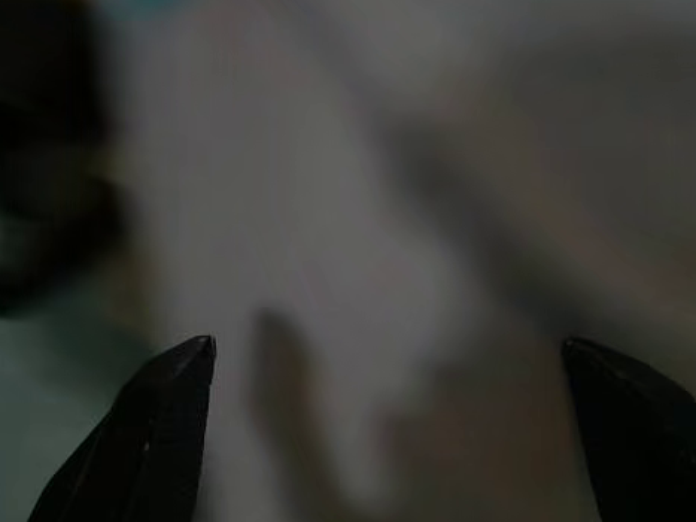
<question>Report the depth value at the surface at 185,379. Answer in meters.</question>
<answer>0.098 meters</answer>
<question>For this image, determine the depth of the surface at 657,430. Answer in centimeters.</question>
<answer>8.1 centimeters</answer>
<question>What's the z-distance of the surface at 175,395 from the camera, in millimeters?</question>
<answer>90 millimeters</answer>
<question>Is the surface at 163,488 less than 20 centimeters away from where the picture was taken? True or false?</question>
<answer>True</answer>
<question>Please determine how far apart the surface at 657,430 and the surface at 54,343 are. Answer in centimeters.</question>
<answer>90.4 centimeters</answer>
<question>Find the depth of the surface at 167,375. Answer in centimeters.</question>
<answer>9.3 centimeters</answer>
